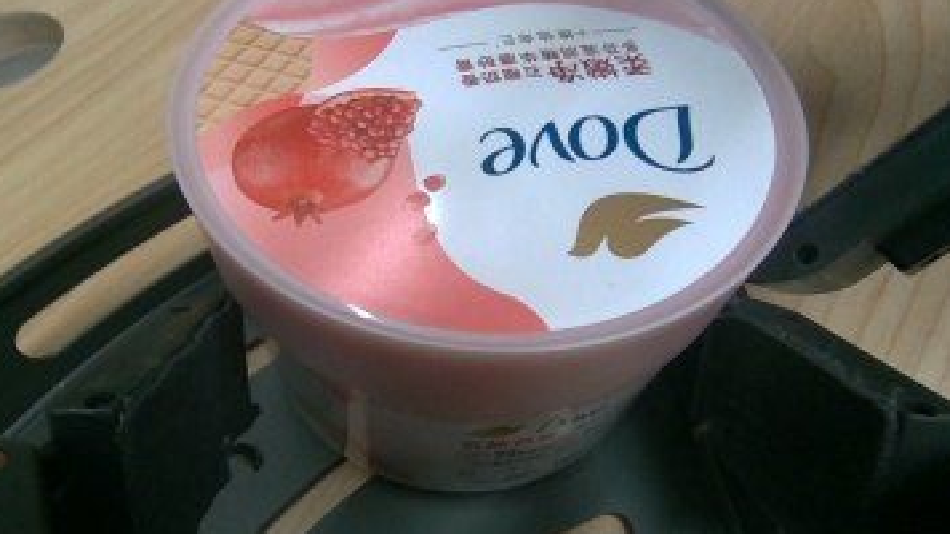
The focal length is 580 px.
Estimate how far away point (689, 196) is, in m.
0.069
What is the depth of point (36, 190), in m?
0.186
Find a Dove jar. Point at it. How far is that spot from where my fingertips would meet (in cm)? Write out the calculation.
Where the fingertips would meet: pixel (468, 343), depth ≈ 11.4 cm
Dove jar: pixel (492, 164), depth ≈ 7.1 cm
Forward = object depth - fingertip depth = 7.1 - 11.4 = -4.3 cm
Right of the fingertips ≈ -0.1 cm
Down from the fingertips ≈ -2.5 cm
Distance = √(forward² + right² + down²) = √((-4.3)² + (-0.1)² + (-2.5)²) = 5.0 cm
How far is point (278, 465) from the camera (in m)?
0.135
